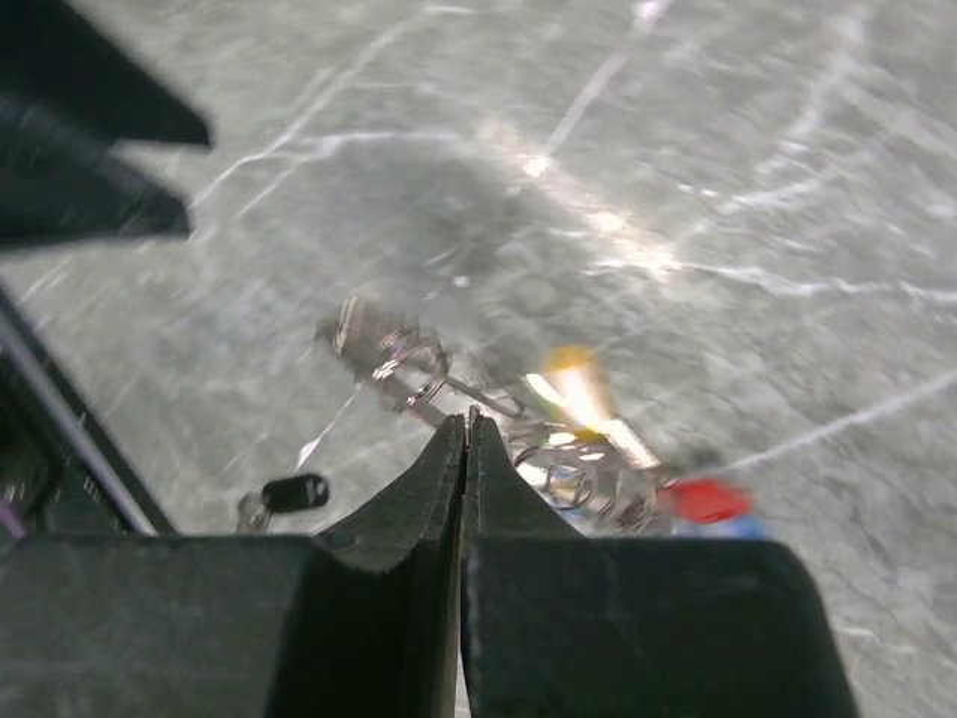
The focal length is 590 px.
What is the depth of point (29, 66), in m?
0.190
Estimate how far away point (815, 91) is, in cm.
25.5
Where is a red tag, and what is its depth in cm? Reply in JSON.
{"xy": [703, 500], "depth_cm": 26.6}
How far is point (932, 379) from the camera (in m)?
0.238
